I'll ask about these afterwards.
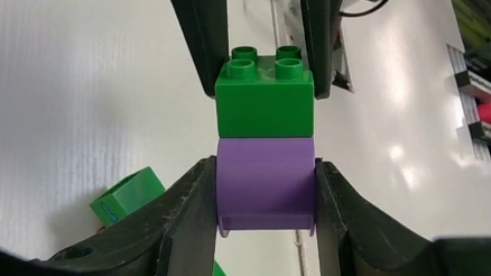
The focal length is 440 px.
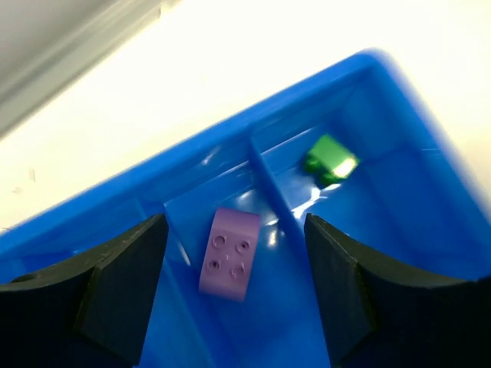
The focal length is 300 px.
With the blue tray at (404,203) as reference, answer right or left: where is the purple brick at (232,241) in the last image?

left

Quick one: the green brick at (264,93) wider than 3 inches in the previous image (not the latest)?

no

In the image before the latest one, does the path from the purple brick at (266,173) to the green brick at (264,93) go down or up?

up

